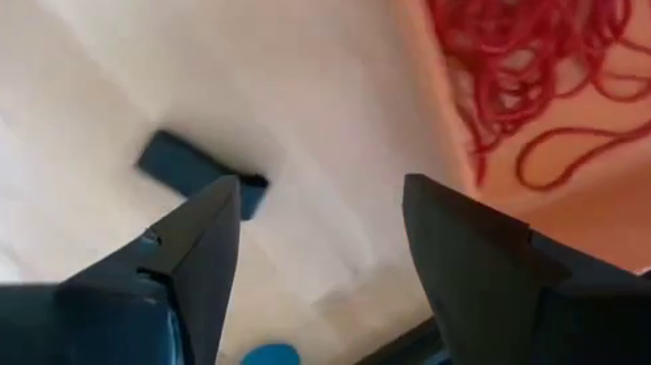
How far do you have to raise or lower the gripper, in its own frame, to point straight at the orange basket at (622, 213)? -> 46 millimeters down
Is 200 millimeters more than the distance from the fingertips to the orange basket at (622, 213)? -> Yes
